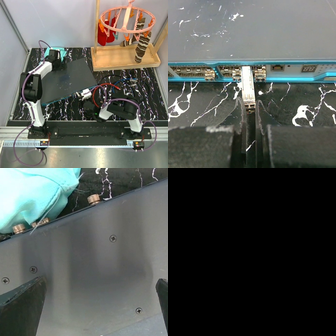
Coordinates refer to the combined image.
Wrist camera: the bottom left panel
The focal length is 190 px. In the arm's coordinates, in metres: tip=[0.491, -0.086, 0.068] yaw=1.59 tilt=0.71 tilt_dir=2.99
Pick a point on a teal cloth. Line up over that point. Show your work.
Teal cloth: at (2, 178)
Spot straight below the gripper: (101, 279)
Offset right in the image ~ -0.078 m
Offset up in the image ~ 0.081 m
Image right, in the arm's axes = (cos(yaw), sin(yaw)) = (cos(1.59), sin(1.59)) = (-0.019, 1.000)
Image up, in the arm's axes = (-sin(yaw), cos(yaw)) = (-1.000, -0.019)
Move = offset right * image right + offset up * image up = -0.078 * (-0.019, 1.000) + 0.081 * (-1.000, -0.019) = (-0.080, -0.080) m
Target = tip + move = (0.491, -0.086) + (-0.080, -0.080) = (0.411, -0.166) m
Length of the move = sqrt((-0.080)**2 + (-0.080)**2) = 0.113 m
Already lined up (within 0.02 m)? 0.113 >= 0.02, so no
